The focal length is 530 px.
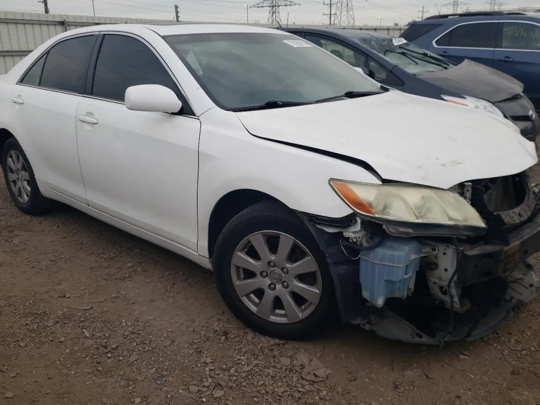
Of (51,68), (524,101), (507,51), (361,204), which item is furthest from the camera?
(507,51)

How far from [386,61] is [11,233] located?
169 inches

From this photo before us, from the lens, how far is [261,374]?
8.55ft

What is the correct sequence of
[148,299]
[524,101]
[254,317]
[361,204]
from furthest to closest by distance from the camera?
[524,101], [148,299], [254,317], [361,204]

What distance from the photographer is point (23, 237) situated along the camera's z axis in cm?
437

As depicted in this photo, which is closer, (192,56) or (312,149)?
(312,149)

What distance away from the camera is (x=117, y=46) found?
366 centimetres

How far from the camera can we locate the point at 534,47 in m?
8.28

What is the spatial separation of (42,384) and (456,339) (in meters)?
2.01

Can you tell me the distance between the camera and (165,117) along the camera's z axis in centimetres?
311

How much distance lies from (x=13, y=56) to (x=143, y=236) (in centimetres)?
1513

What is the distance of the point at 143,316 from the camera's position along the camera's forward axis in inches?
124

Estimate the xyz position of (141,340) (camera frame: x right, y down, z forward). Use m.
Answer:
(-0.71, 0.76, 2.92)

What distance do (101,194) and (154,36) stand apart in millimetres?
1148

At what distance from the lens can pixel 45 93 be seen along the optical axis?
4.18m

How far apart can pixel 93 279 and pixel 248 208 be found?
1.50m

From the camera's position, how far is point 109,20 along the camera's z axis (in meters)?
18.1

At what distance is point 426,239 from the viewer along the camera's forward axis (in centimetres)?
238

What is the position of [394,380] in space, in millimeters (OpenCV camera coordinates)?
(597, 856, 2548)

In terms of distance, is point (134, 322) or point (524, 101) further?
point (524, 101)

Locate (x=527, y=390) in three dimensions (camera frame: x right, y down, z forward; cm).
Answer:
(119, 87, 245)

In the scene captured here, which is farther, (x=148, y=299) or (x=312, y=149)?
(x=148, y=299)

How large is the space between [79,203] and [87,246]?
380 millimetres
